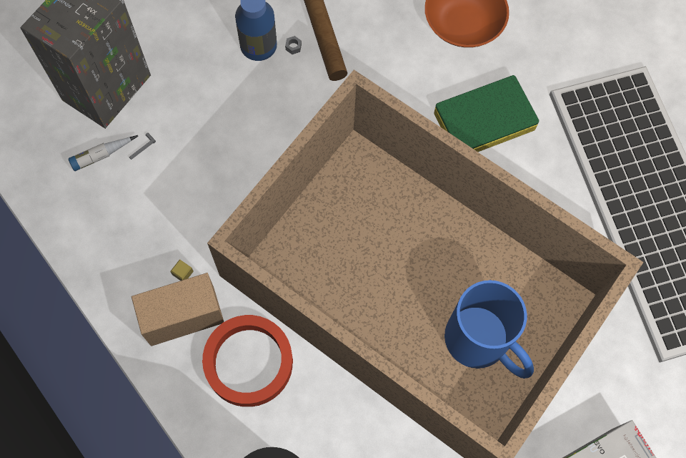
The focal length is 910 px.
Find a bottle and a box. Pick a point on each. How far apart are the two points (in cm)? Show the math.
Bottle: at (256, 29), depth ≈ 110.4 cm
Box: at (177, 309), depth ≈ 99.4 cm
Gap in the image plane ≈ 33.8 cm
Depth gap = 110.4 - 99.4 = 11.0 cm
Total distance = sqrt(gap in the image plane^2 + depth gap^2) = sqrt(33.8^2 + 11.0^2) = 35.5 cm
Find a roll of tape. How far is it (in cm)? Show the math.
Pixel: (231, 330)
Edges: (215, 393), (280, 328)
Size in pixels = sqrt((280 - 215)^2 + (393 - 328)^2) = 92 px
Actual size ≈ 10.0 cm
Distance = focal length * actual size / size in pixels = 910 * 10.0 / 92 = 98.9 cm
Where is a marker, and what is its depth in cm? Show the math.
Pixel: (97, 153)
Edges: (71, 164), (137, 135)
Size in pixels = sqrt((137 - 71)^2 + (164 - 135)^2) = 72 px
Actual size ≈ 8.6 cm
Distance = focal length * actual size / size in pixels = 910 * 8.6 / 72 = 108.7 cm
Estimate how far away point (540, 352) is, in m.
1.04
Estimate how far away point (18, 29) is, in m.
1.18
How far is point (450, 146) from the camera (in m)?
1.00
